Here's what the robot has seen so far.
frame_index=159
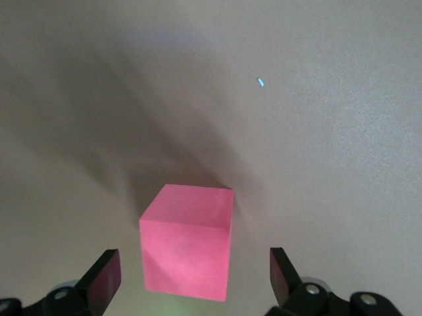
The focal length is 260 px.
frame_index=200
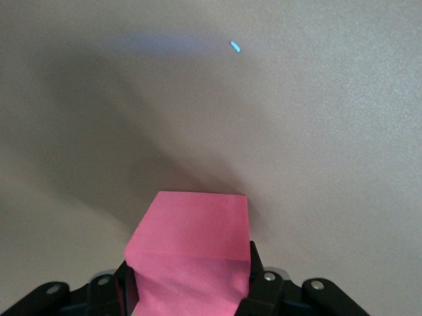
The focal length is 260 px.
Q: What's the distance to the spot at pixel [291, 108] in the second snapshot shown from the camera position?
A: 0.140 m
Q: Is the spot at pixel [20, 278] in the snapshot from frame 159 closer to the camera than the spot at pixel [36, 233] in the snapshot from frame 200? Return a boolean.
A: false
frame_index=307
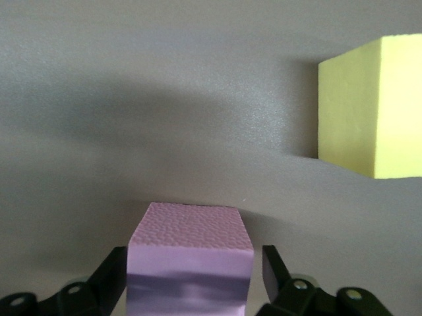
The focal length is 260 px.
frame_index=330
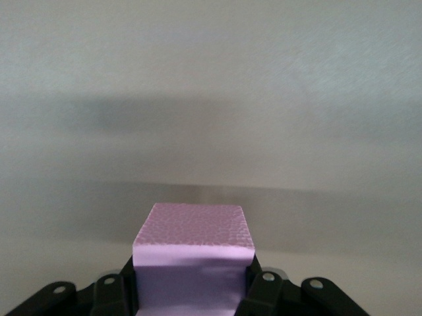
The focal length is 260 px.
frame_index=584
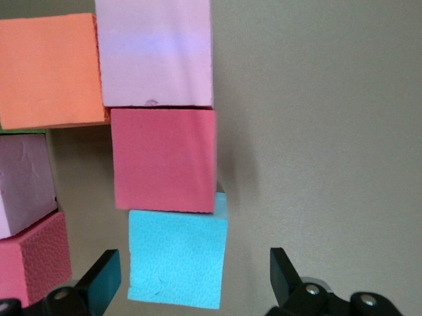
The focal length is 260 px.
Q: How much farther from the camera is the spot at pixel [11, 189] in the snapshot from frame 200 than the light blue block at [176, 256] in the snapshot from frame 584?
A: 0.047 m
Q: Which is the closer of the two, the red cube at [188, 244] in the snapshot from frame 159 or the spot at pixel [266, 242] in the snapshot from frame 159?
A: the red cube at [188, 244] in the snapshot from frame 159
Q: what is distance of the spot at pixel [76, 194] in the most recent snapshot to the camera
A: 0.213 m
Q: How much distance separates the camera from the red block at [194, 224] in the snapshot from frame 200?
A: 0.132 m
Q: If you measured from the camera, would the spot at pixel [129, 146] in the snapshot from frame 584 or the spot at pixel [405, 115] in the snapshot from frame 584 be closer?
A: the spot at pixel [129, 146] in the snapshot from frame 584
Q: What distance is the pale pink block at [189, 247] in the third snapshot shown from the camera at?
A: 0.118 m
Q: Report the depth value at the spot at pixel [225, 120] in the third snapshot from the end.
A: 0.166 m
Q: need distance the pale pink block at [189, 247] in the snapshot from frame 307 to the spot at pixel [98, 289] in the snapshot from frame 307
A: 0.045 m
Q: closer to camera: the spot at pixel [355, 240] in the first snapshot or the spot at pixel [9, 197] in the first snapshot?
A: the spot at pixel [355, 240] in the first snapshot
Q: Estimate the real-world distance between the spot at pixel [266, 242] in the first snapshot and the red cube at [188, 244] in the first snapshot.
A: 0.092 m
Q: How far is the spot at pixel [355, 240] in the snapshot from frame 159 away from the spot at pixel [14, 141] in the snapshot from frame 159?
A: 0.304 m
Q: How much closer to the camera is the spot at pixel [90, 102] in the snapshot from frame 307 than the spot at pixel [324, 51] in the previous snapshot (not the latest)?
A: 0.040 m
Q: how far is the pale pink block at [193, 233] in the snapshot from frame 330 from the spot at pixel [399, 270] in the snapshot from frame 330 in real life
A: 0.228 m
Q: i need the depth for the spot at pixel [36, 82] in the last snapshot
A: 0.143 m
